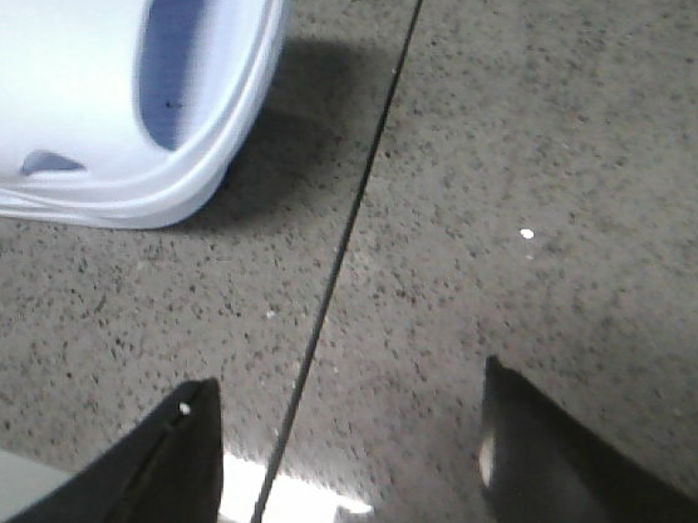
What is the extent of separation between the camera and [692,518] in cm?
6.9

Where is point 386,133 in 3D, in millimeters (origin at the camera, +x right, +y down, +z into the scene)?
(17, -58, 281)

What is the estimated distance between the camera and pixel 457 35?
28.9 cm

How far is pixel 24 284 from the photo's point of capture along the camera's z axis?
29.2 centimetres

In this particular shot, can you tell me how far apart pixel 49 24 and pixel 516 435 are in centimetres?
20.8

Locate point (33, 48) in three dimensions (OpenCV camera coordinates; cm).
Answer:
(-11.1, -7.5, 21.5)

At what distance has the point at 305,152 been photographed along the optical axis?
285 millimetres

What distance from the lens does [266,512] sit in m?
0.242

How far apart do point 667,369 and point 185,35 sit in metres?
0.216

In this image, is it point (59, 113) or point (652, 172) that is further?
point (652, 172)

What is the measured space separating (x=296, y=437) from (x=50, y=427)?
0.361 ft

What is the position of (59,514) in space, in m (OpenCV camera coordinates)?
(-0.033, 0.029, 0.072)

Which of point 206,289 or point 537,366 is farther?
point 206,289

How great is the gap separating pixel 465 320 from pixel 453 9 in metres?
0.150

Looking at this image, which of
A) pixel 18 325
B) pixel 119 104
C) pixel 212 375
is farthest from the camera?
pixel 18 325

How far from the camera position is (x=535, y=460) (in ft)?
0.292

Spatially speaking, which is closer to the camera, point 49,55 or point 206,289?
point 49,55

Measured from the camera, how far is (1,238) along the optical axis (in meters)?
0.303

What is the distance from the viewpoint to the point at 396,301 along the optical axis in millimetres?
257

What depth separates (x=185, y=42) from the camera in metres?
0.227

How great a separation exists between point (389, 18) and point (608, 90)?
106mm

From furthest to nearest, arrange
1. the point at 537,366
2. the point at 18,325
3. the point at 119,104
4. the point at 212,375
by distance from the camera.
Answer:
the point at 18,325 > the point at 212,375 > the point at 537,366 > the point at 119,104

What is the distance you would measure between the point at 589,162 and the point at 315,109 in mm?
124
